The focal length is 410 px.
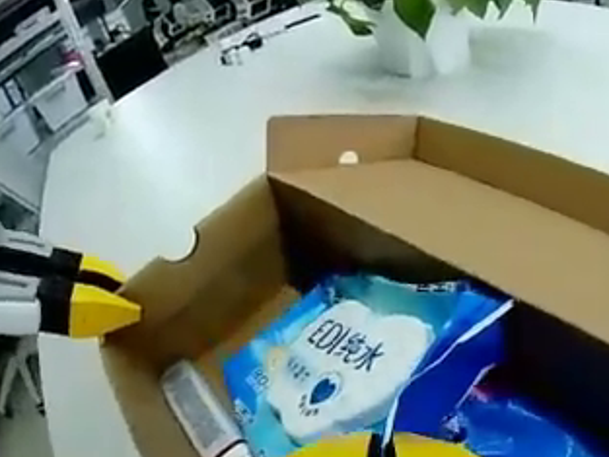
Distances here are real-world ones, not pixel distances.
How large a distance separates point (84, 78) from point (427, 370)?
237.1 cm

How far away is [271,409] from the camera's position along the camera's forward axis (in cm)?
18.7

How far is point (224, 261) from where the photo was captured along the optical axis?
275 millimetres

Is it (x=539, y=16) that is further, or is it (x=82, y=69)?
(x=82, y=69)

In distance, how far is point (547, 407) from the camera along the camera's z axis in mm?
144

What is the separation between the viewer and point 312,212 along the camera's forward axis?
0.814 feet

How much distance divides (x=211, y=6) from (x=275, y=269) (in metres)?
6.233

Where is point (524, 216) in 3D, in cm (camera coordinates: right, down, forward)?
(13.8, -0.9, 23.2)

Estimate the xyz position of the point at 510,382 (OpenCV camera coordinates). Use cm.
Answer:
(9.1, 7.0, 15.8)

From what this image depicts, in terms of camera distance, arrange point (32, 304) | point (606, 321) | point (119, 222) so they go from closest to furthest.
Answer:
1. point (606, 321)
2. point (32, 304)
3. point (119, 222)

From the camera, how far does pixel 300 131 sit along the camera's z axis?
11.25 inches

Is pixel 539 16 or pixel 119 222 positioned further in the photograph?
pixel 539 16

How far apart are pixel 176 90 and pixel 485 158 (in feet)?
3.133

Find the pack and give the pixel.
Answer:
(337, 364)

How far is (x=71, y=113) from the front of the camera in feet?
6.101

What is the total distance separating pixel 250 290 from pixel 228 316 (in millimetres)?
24

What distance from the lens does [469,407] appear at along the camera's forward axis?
157mm

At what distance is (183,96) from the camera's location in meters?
0.950
